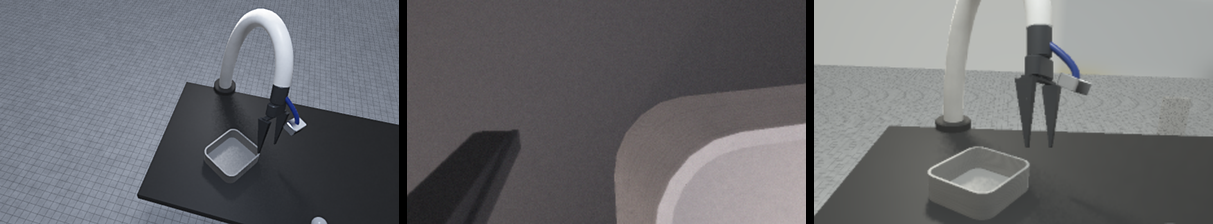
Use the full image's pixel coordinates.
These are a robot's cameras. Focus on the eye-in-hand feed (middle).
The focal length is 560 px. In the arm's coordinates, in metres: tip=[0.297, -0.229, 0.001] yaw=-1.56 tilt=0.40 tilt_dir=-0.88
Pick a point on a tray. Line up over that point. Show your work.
Tray: pixel (803, 206)
Going straight down, the gripper lands at: (621, 72)
Error right in the picture ≈ 0.070 m
Error up in the picture ≈ -0.056 m
Picture right, in the arm's axes = (cos(yaw), sin(yaw)) = (cos(-1.56), sin(-1.56)) = (0.011, -1.000)
Picture up, in the arm's axes = (-sin(yaw), cos(yaw)) = (1.000, 0.011)
Move = error right * picture right + error up * picture up = 0.070 * (0.011, -1.000) + (-0.056) * (1.000, 0.011) = (-0.055, -0.071) m
Target = tip + move = (0.297, -0.229) + (-0.055, -0.071) = (0.242, -0.300) m
Distance to move = sqrt((-0.055)^2 + (-0.071)^2) = 0.090 m
Lined up before the move (within 0.02 m)? 0.090 >= 0.02, so no
